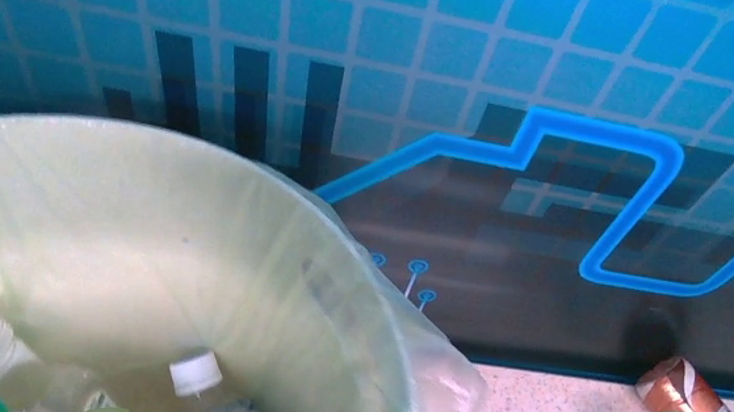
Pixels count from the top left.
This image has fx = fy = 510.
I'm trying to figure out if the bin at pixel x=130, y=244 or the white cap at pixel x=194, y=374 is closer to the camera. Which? The bin
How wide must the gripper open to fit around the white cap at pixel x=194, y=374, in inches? Around 1.1 in
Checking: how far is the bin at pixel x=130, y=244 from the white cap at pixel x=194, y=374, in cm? Around 9.7 cm
